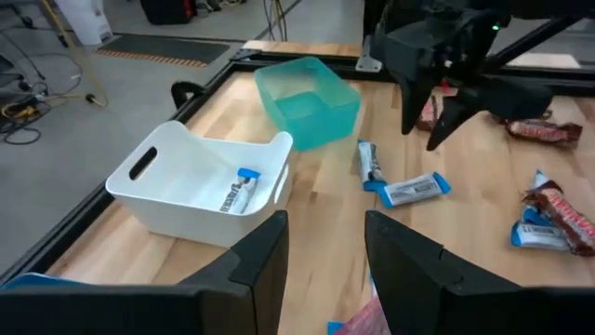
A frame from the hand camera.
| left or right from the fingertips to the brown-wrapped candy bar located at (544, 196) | Right. |
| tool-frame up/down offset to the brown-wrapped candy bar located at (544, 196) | 9.0 cm down. |
